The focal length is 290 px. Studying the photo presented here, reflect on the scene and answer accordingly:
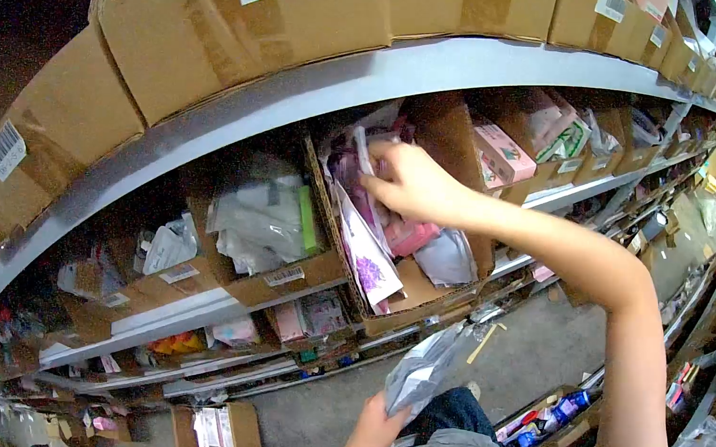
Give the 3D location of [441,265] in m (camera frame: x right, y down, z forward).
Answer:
(0.106, 0.052, 0.358)

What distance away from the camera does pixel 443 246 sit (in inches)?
14.53

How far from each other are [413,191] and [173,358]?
729mm

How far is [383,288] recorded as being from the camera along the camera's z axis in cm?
25.6

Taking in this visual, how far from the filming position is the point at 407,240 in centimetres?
36.5

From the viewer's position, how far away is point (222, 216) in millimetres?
342

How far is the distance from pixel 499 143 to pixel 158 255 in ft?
1.727

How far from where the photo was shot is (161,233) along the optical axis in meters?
0.341

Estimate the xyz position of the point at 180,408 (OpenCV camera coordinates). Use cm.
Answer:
(-86.1, 83.1, 97.6)

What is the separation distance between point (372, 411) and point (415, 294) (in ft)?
0.518

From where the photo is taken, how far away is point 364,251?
0.269 meters

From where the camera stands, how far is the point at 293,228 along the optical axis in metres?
0.376

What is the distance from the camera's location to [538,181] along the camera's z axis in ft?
1.358

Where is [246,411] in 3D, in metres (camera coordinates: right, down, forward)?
(-0.541, 0.854, 1.082)

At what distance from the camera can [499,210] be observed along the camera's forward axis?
0.741 ft
